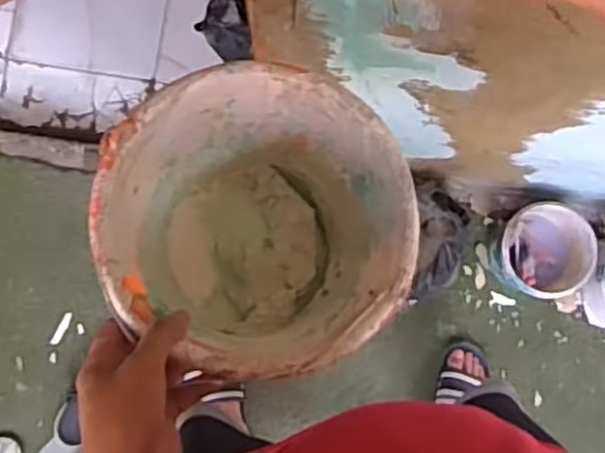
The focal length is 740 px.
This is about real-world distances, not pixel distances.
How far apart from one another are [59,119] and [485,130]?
92.8 centimetres

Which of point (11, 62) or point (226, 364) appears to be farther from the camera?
point (11, 62)

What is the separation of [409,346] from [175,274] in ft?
2.692

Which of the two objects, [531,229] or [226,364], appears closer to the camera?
[226,364]

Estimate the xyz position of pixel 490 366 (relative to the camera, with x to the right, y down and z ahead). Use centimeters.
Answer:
(37.0, 27.6, 144.9)

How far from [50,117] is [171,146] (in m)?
1.037

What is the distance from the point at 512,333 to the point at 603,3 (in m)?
1.210

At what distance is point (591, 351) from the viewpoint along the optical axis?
145.0 cm

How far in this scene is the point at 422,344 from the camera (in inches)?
56.23

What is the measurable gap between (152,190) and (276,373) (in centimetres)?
20.4

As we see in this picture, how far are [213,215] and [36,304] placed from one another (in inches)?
34.54

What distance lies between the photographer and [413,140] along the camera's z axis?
1.184m

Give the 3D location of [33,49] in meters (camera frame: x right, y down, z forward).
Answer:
(-0.555, -0.366, 1.562)

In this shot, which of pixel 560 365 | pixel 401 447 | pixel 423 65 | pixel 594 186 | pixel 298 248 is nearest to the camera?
pixel 401 447

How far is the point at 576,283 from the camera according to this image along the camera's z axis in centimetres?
132.7

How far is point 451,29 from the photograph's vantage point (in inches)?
28.43

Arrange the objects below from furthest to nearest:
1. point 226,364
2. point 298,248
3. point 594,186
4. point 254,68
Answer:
point 594,186, point 298,248, point 254,68, point 226,364

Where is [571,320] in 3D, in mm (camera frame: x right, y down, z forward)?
(532, 186, 1447)

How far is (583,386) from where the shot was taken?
1.450 metres

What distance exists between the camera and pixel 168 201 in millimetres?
689

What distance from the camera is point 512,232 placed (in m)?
1.292

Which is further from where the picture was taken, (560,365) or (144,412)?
(560,365)

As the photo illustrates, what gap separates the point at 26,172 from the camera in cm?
145.2
